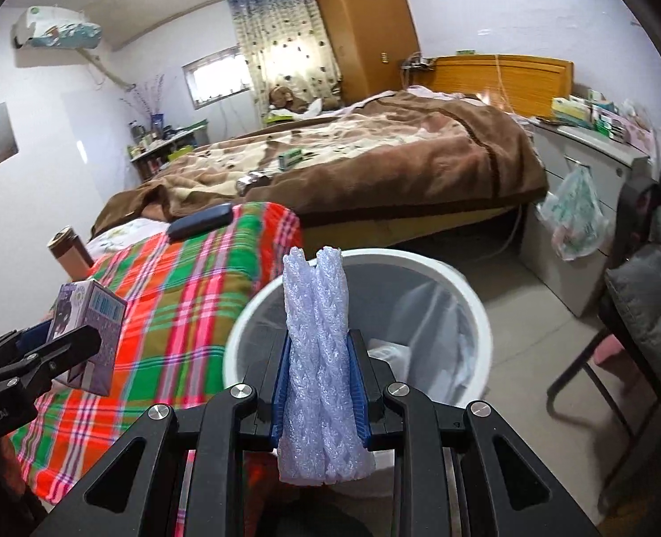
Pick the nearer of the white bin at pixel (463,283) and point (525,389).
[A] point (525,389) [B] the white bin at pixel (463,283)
[B] the white bin at pixel (463,283)
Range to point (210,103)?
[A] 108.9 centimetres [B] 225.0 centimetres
[B] 225.0 centimetres
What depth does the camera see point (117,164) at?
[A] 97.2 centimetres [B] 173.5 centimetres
[B] 173.5 centimetres
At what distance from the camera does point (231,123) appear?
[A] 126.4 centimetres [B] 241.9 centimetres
[B] 241.9 centimetres
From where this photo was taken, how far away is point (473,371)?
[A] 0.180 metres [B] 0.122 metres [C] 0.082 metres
[A] 0.180 metres
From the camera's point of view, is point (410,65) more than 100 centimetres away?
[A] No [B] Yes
[B] Yes
